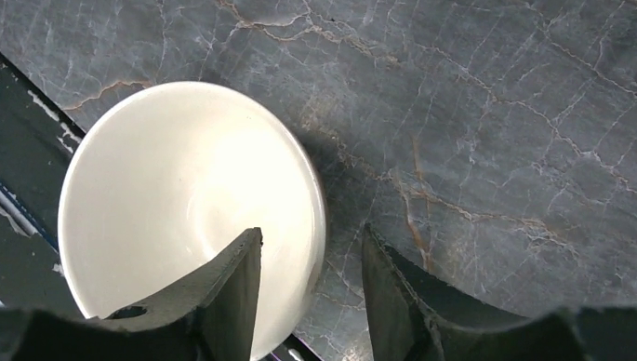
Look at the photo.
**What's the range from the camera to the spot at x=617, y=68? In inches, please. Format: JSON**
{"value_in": 7.1}

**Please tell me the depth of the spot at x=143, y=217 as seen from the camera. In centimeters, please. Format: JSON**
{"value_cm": 18.9}

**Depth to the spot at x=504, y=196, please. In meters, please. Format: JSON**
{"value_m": 0.189}

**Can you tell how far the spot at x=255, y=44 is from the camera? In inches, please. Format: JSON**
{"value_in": 8.6}

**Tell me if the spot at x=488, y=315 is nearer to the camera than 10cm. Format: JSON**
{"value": true}

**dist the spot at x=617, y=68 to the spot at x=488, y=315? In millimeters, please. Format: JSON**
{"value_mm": 168}

